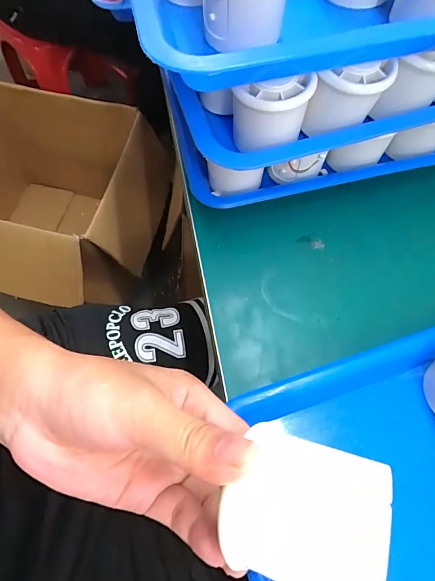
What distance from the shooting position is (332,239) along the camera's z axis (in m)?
0.332

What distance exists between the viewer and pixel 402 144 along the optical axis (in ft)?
1.130

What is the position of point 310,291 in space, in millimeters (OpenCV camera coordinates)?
(79, 0, 314)

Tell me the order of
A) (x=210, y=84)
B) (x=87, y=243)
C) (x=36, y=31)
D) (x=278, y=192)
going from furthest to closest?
(x=36, y=31) > (x=87, y=243) > (x=278, y=192) > (x=210, y=84)

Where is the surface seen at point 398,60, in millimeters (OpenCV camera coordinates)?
(123, -158, 246)

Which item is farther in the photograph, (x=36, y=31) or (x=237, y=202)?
(x=36, y=31)

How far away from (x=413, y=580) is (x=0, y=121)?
3.694 ft

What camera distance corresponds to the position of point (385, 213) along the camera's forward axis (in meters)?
0.344

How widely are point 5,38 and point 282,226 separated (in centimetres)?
109.8

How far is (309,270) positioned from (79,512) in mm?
323

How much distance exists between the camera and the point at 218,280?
0.316 metres

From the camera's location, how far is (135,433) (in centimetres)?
16.0

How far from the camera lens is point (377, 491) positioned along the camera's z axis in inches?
6.06

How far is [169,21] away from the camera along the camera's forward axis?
27.5cm

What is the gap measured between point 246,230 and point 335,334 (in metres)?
0.116

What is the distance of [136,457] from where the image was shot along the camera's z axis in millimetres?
202

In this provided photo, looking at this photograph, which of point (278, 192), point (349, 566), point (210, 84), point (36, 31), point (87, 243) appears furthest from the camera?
point (36, 31)

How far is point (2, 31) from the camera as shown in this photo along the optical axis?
930mm

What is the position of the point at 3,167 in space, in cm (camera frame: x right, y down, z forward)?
(-59.5, -34.4, 97.3)

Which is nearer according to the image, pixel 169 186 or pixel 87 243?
pixel 87 243

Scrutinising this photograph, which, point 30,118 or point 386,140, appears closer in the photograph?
point 386,140

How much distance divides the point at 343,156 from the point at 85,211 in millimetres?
1012

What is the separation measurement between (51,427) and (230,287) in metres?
0.177
